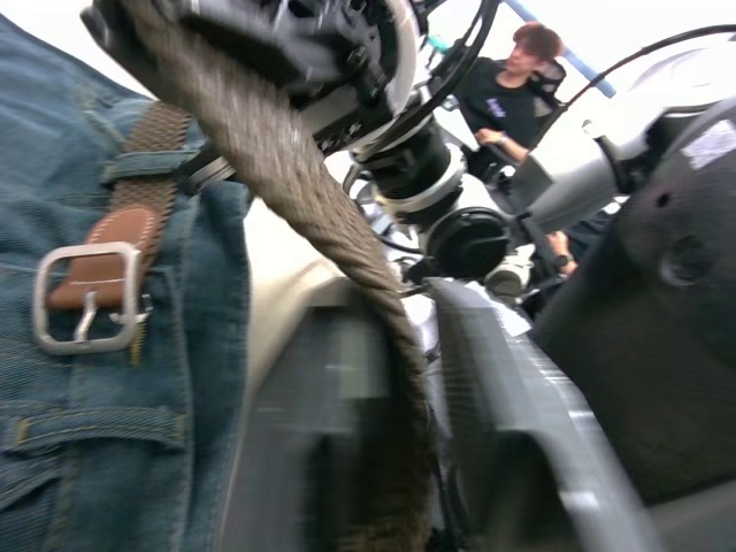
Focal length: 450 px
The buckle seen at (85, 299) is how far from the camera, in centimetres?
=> Roughly 18.2 centimetres.
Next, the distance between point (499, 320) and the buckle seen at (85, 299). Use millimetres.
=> Roughly 174 millimetres.
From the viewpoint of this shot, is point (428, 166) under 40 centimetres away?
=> Yes.
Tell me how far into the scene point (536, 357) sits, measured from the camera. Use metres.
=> Roughly 0.066 metres.
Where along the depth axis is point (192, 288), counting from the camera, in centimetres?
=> Roughly 23.7 centimetres.
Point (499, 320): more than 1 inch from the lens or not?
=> Yes.
